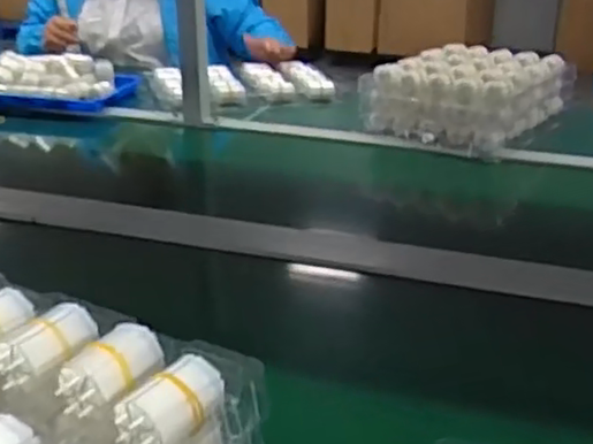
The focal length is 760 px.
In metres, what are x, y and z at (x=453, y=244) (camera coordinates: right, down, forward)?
(0.268, 0.038, 1.293)

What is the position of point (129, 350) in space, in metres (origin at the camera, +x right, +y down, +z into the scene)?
(-0.099, 0.076, 0.457)

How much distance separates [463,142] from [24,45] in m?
1.077

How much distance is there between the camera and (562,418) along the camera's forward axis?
1.118 metres

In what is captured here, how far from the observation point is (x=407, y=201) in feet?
4.290

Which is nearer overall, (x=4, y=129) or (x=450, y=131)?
(x=450, y=131)

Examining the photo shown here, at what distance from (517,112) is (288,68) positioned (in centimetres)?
56.0

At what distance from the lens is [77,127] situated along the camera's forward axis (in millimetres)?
1422

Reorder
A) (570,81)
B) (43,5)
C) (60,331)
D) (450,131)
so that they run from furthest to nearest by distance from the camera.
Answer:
1. (43,5)
2. (570,81)
3. (450,131)
4. (60,331)

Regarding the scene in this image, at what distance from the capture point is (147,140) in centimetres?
187.9

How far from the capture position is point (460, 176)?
4.069 ft

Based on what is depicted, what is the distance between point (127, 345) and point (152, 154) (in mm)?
1474

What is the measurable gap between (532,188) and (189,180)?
62.3cm

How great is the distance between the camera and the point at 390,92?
49.86 inches

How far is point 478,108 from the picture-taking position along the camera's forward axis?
119.3 centimetres

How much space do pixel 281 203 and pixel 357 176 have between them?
153 mm

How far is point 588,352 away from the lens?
1027 millimetres

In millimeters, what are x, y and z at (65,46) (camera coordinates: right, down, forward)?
(-491, -373, 1642)

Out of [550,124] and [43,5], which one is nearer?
[550,124]

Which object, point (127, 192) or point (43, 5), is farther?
point (127, 192)

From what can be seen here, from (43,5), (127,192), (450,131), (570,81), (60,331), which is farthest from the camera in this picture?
(127,192)

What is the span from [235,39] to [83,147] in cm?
49.2

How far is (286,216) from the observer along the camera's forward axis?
1396mm
